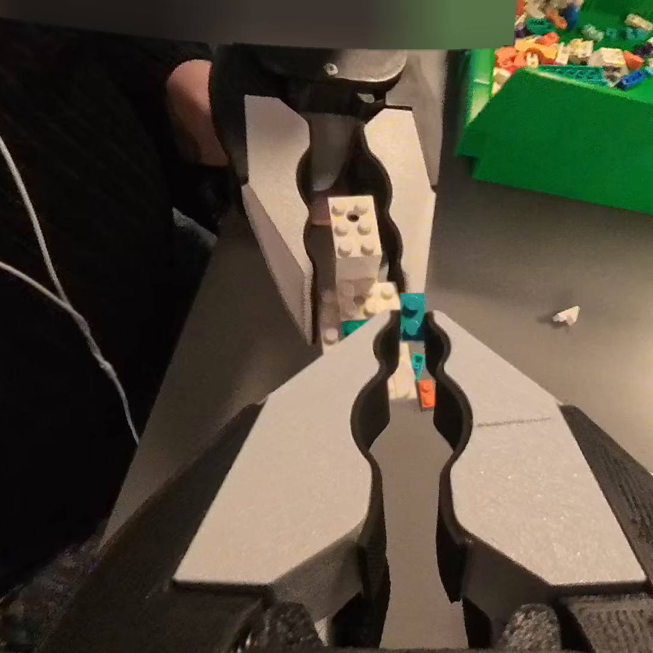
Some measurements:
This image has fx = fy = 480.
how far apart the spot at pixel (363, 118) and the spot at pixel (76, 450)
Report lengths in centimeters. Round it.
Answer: 25 cm
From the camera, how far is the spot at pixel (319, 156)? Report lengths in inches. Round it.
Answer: 10 in
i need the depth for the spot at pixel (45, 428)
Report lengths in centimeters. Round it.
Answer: 28 cm
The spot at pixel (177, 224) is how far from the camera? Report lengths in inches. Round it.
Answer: 18 in
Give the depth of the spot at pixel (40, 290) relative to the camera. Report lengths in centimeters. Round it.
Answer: 26 cm
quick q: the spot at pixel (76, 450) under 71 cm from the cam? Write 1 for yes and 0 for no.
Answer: 1
